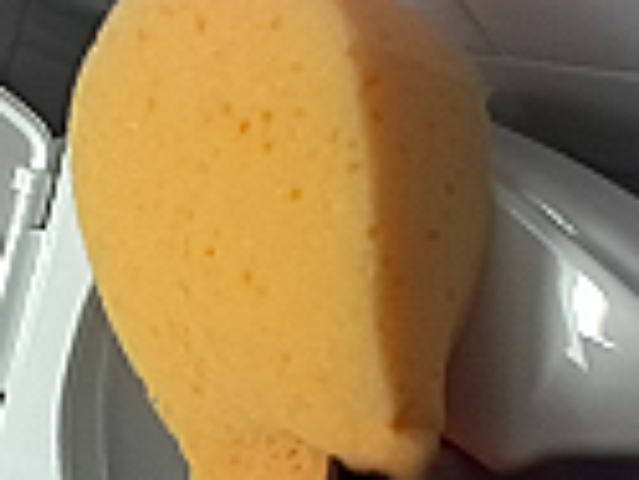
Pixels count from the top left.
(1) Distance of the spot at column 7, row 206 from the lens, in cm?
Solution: It's about 33.0 centimeters away.
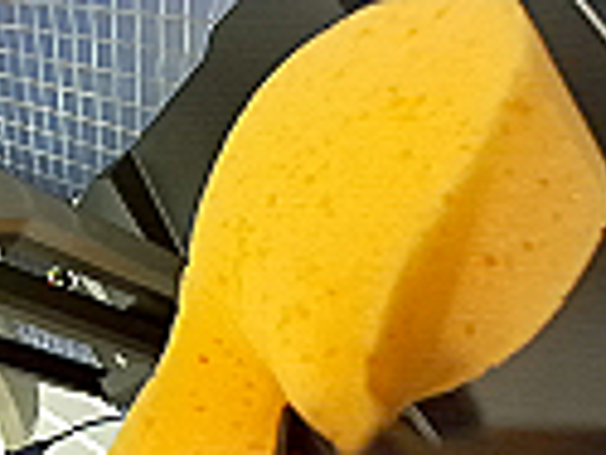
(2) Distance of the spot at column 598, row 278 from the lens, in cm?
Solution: It's about 27.9 centimeters away.
